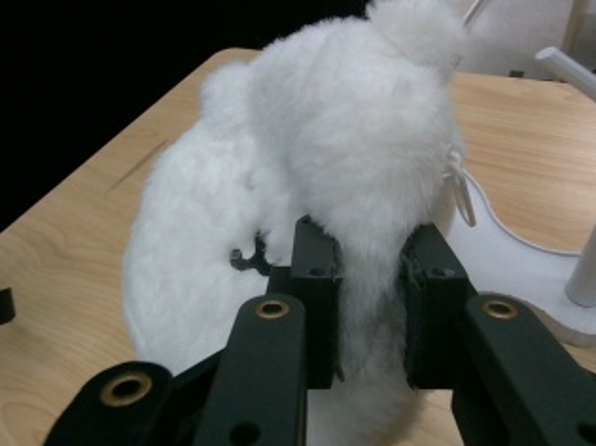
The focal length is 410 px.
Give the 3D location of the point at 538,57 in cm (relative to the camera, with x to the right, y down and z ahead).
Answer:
(9.0, -6.2, 14.7)

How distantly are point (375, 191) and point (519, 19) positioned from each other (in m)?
1.991

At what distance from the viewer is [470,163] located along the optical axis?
0.346 meters

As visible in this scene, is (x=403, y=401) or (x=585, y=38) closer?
(x=403, y=401)

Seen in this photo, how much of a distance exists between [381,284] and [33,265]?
1.327 feet

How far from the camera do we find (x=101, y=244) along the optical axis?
38.8 cm

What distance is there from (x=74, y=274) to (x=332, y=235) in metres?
0.353

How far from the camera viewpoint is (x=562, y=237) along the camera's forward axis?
0.914 feet

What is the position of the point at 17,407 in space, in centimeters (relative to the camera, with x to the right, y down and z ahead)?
(-19.3, 12.8, 29.8)

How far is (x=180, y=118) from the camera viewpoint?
501mm

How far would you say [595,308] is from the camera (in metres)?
0.229

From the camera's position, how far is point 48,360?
318 millimetres

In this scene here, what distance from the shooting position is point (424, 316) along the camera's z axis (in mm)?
71

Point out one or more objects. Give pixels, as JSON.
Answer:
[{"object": "white plush toy", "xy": [307, 186]}]

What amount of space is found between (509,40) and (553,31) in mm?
171

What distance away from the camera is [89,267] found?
0.372 metres

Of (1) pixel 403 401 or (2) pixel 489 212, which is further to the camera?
(2) pixel 489 212

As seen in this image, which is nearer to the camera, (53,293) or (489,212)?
(489,212)
